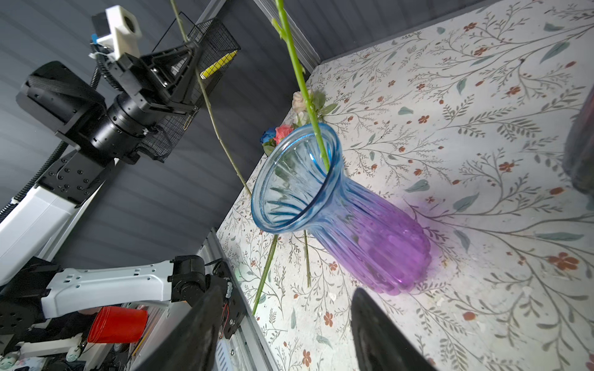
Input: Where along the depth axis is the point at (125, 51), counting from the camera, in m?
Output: 0.285
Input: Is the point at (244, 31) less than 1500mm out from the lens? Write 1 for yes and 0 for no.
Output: 1
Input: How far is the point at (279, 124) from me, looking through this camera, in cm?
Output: 84.7
